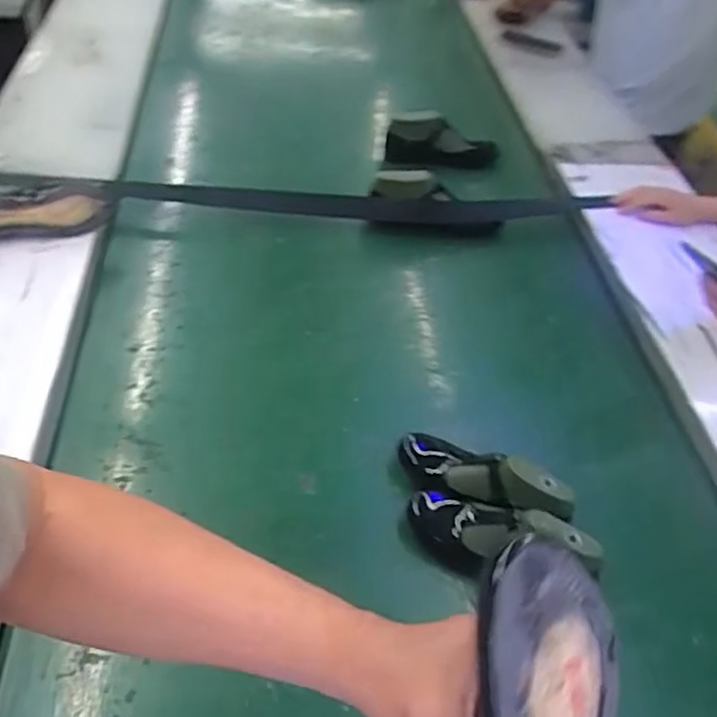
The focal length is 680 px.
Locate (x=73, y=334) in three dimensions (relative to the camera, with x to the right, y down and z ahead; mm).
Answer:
(-461, -39, 1090)

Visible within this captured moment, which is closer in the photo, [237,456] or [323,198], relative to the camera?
[237,456]

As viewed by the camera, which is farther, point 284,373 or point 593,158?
point 593,158

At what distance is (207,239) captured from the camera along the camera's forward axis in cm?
122.3

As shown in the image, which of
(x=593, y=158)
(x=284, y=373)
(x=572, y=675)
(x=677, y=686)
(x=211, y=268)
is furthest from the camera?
(x=593, y=158)

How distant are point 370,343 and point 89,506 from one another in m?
0.669

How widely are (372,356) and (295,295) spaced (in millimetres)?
177

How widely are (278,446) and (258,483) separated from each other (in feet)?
0.213

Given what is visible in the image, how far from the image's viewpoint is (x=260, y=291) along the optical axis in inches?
43.78

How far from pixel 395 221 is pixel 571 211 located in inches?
12.34

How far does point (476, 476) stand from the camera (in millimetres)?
800

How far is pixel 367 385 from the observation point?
3.229 feet

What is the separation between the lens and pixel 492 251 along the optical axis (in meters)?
1.203

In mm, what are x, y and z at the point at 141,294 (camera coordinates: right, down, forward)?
(-354, -104, 1103)

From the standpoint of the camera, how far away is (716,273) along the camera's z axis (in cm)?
96.0

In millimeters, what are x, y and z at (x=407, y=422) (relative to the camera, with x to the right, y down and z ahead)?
(69, 90, 952)

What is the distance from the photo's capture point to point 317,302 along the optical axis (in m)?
1.091

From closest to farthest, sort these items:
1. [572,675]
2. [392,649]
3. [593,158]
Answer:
[572,675] < [392,649] < [593,158]

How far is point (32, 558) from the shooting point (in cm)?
37.8

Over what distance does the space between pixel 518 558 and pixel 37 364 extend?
887mm

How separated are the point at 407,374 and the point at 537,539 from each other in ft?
2.245

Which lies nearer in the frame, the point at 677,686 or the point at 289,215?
the point at 677,686

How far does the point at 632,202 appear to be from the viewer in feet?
4.109
